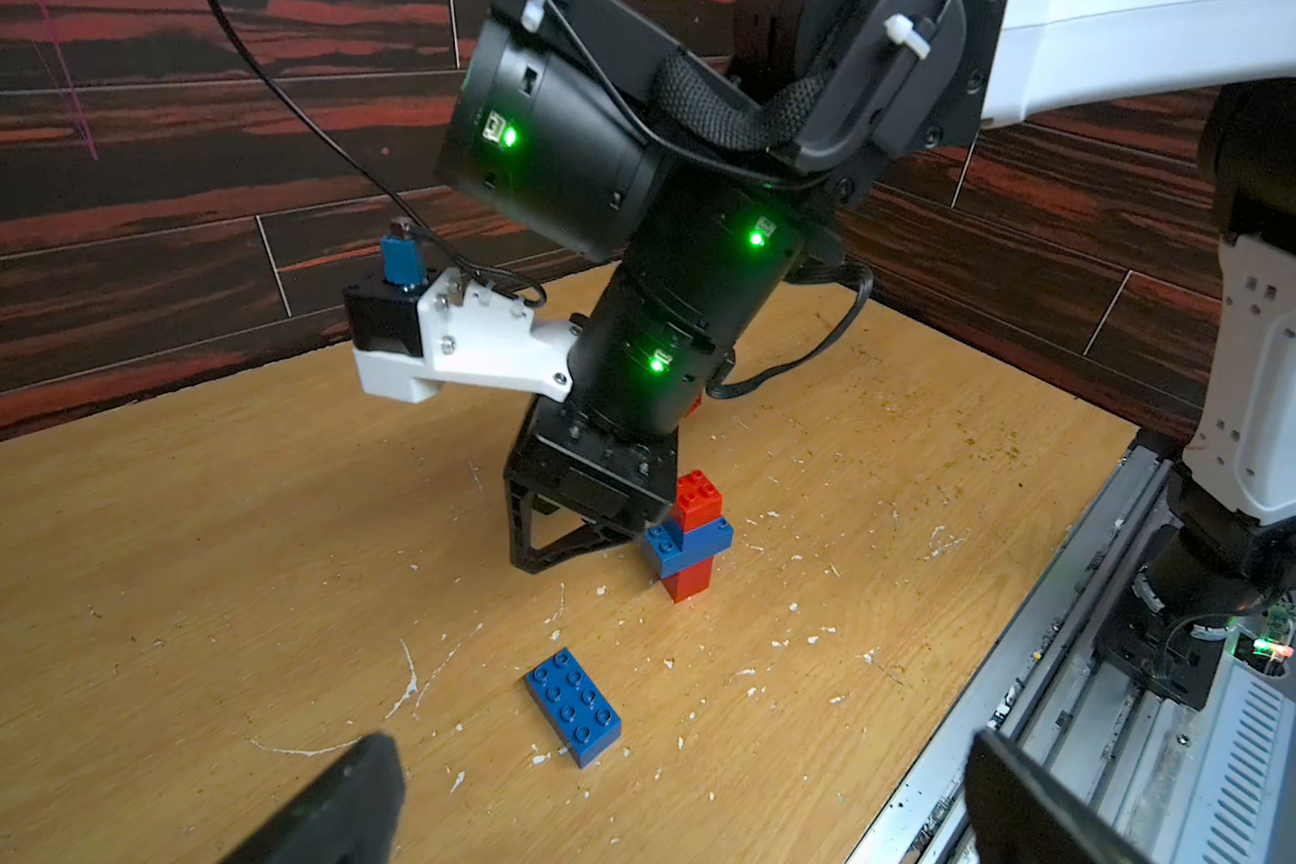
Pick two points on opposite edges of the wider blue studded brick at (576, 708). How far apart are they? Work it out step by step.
Real span ≈ 6.5 cm
Opposite edges: (545, 662), (603, 749)
Span in pixels = sqrt((603 - 545)^2 + (749 - 662)^2) = 105 px
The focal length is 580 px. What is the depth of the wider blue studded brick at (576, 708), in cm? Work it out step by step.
Depth = focal length * real span / span in pixels = 580 * 6.5 / 105 = 35.9 cm
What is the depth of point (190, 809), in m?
0.325
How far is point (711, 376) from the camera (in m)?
0.233
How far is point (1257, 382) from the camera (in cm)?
33.1
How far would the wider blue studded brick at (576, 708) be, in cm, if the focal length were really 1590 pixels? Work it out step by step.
Depth = focal length * real span / span in pixels = 1590 * 6.5 / 105 = 98.4 cm
